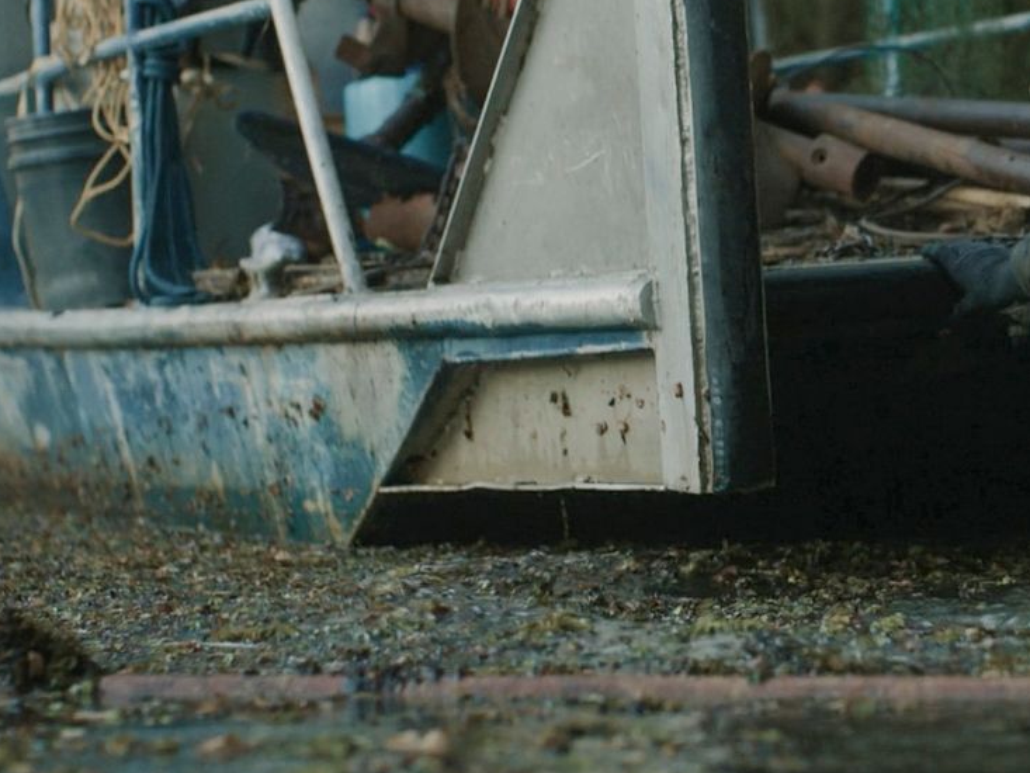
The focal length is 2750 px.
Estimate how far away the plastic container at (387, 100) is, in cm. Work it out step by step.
Edges: (342, 118), (450, 118)
Physical span ≈ 30.2 cm
Span in the image = 450 - 342 = 108 px
Depth = focal length * physical span / span in the image = 2750 * 30.2 / 108 = 769.0 cm
